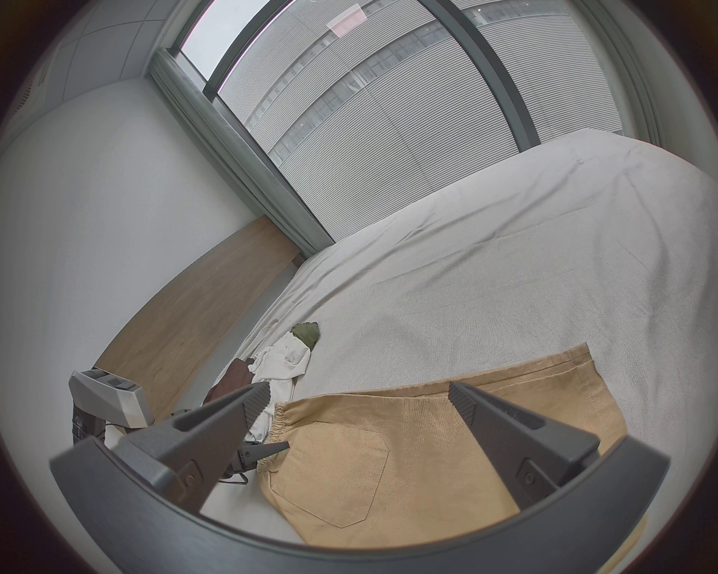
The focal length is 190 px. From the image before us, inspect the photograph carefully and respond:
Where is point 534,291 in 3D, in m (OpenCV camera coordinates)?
(0.254, 0.005, 0.219)

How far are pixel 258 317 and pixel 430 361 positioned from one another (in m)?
1.06

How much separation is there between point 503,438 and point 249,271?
1261mm

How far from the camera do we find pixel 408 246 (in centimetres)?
57.0

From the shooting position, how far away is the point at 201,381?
2.303 feet

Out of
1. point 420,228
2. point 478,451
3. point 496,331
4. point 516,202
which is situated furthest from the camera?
point 420,228

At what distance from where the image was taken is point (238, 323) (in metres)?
0.95

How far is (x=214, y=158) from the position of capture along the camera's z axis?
3.394ft

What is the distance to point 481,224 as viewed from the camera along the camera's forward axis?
42.0cm

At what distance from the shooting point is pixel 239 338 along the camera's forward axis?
36.32 inches

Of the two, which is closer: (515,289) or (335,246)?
(515,289)

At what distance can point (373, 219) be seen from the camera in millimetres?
1212

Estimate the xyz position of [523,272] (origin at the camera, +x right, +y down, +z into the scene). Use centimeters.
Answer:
(26.5, -2.5, 25.2)

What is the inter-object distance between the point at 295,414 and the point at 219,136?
158.8 centimetres

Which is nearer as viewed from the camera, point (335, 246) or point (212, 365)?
point (212, 365)

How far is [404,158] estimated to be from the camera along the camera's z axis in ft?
3.07

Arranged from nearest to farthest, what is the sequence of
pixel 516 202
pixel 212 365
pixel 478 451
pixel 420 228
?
pixel 478 451 < pixel 516 202 < pixel 420 228 < pixel 212 365

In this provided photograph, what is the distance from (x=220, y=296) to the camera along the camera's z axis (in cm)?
90.3

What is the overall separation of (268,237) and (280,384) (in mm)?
1133

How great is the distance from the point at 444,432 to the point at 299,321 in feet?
1.85

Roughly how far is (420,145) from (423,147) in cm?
1.8

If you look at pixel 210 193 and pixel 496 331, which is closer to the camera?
pixel 496 331

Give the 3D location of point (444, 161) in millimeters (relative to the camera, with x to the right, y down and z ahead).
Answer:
(466, -681, 880)
